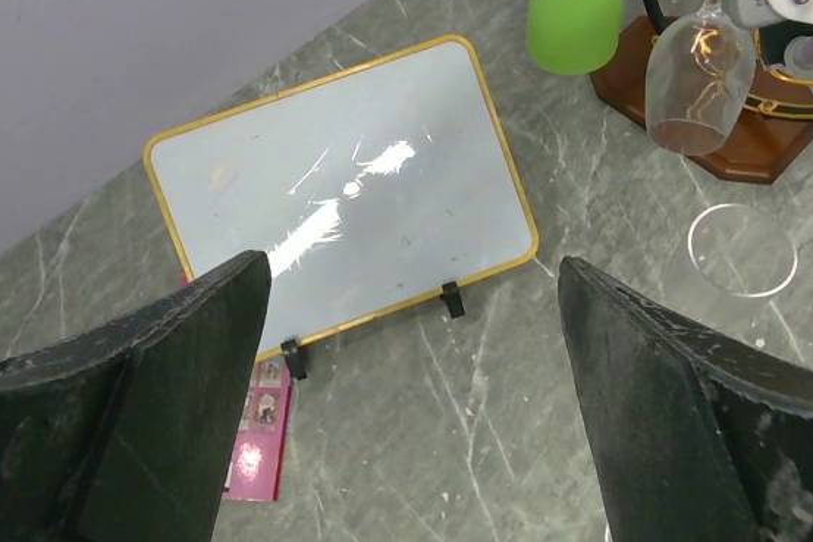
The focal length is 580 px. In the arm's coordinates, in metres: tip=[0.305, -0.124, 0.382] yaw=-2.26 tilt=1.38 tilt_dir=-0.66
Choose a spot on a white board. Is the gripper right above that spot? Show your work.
White board: at (369, 176)
Spot straight below the gripper: (498, 436)
Gap right in the image ≈ -0.095 m
Gap up in the image ≈ 0.200 m
Image right, in the arm's axes = (cos(yaw), sin(yaw)) = (cos(-2.26), sin(-2.26)) = (-0.636, -0.772)
Image up, in the arm's axes = (-sin(yaw), cos(yaw)) = (0.772, -0.636)
Move = gap right × image right + gap up × image up = -0.095 × (-0.636, -0.772) + 0.200 × (0.772, -0.636) = (0.215, -0.054) m
Target = tip + move = (0.305, -0.124) + (0.215, -0.054) = (0.520, -0.178) m
Distance to move = √(0.215² + (-0.054)²) = 0.222 m
Lined up (within 0.02 m)? 0.222 ≥ 0.02, so no
